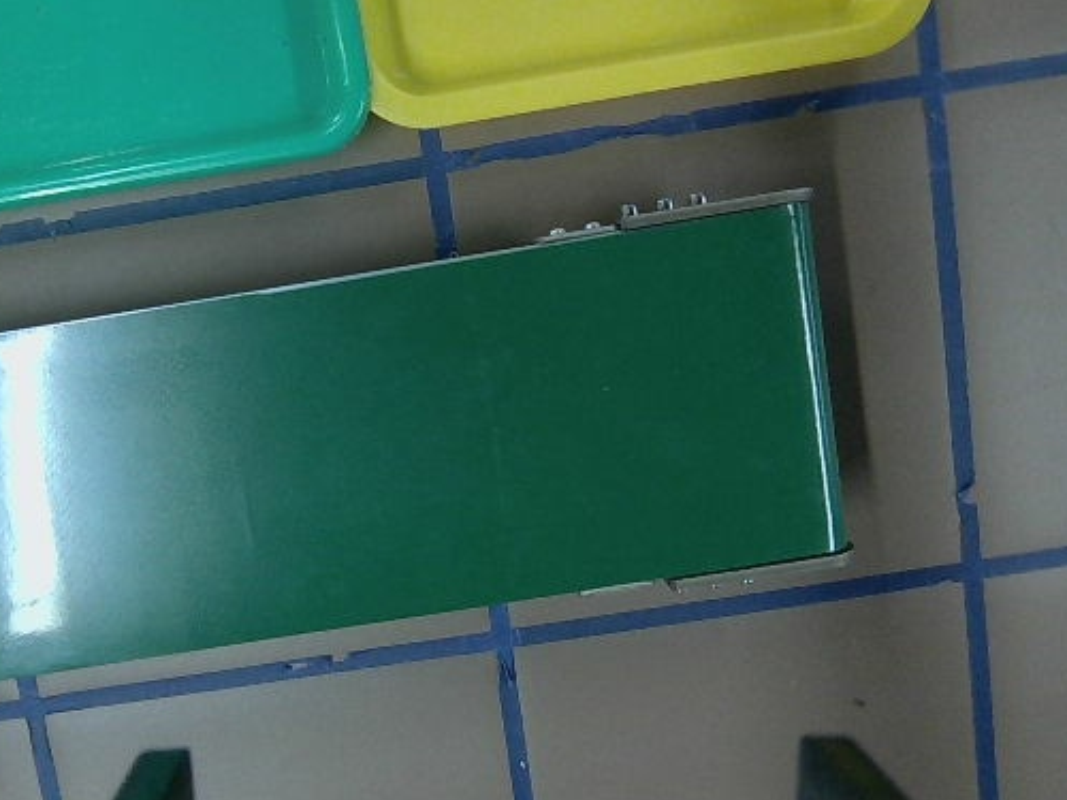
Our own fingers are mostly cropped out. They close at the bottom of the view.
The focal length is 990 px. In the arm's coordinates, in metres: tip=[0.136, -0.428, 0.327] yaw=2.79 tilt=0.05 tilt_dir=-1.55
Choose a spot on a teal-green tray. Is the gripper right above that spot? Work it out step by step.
Teal-green tray: pixel (20, 50)
Where the gripper would land: (457, 501)
Error right in the image ≈ -0.199 m
Error up in the image ≈ 0.209 m
Image right, in the arm's axes = (cos(yaw), sin(yaw)) = (cos(2.79), sin(2.79)) = (-0.939, 0.344)
Image up, in the arm's axes = (-sin(yaw), cos(yaw)) = (-0.344, -0.939)
Move = error right · image right + error up · image up = -0.199 · (-0.939, 0.344) + 0.209 · (-0.344, -0.939) = (0.115, -0.265) m
Goal = tip + move = (0.136, -0.428) + (0.115, -0.265) = (0.251, -0.693) m
Length of the move = √(0.115² + (-0.265)²) = 0.289 m
Lined up (within 0.02 m)? 0.289 ≥ 0.02, so no
